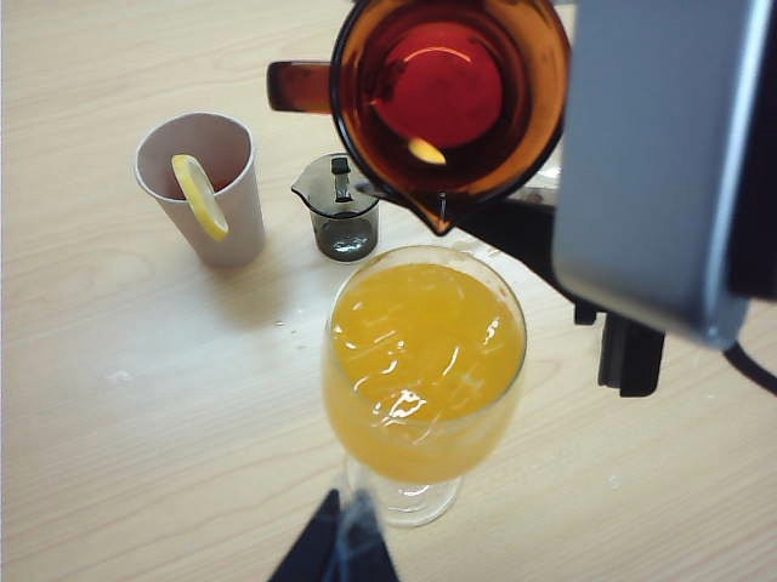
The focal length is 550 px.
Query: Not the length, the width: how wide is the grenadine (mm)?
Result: about 34 mm
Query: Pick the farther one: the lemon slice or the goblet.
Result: the lemon slice
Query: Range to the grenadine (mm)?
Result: about 155 mm
